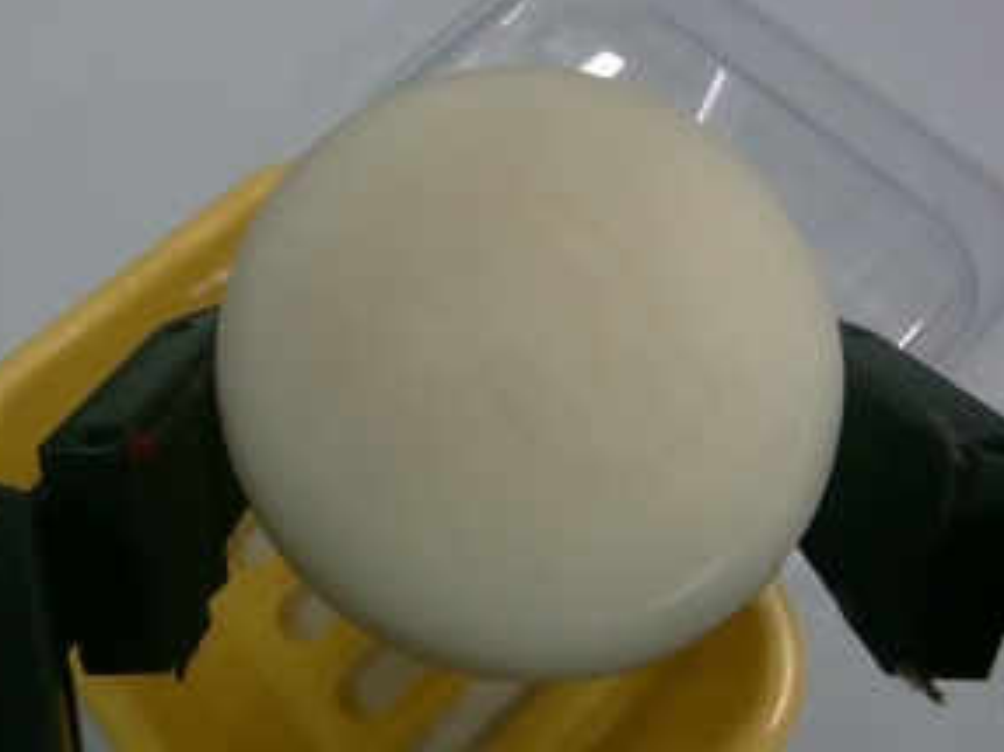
[INFO] farther from camera (the yellow tray vs the soap bar): yellow tray
[INFO] the soap bar measured width (centimeters): 5.9
